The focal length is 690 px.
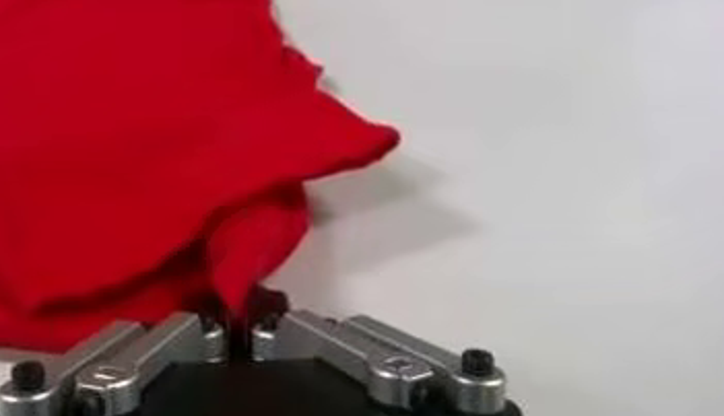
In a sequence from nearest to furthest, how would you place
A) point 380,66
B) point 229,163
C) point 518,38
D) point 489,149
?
1. point 229,163
2. point 489,149
3. point 380,66
4. point 518,38

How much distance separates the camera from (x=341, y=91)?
1.246 ft

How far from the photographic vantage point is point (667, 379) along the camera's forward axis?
245mm

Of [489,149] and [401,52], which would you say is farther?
[401,52]

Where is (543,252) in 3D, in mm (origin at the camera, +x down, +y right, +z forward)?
(18, 72, 291)

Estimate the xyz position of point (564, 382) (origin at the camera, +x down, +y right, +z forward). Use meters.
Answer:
(0.057, 0.065, 0.237)

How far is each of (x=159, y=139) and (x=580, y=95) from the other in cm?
24.6

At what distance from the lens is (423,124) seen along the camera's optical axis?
36.2cm

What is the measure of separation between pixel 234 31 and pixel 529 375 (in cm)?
26.4

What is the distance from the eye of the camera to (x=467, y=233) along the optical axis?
292mm

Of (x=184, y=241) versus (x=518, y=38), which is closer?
(x=184, y=241)

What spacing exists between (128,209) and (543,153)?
20.7cm

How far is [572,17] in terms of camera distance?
51.1 centimetres

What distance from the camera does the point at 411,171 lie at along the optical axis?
0.325 metres

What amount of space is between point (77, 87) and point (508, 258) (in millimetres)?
222

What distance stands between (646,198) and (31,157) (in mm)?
274

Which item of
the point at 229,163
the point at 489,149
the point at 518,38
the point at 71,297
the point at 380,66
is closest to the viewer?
the point at 71,297

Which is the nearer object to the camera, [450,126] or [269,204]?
[269,204]

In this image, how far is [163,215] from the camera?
247 millimetres

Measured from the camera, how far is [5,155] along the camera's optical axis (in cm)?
26.8

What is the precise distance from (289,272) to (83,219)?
80 mm

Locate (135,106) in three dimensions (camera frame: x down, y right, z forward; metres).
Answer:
(-0.050, -0.112, 0.323)

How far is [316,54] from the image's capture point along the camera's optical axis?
16.21 inches
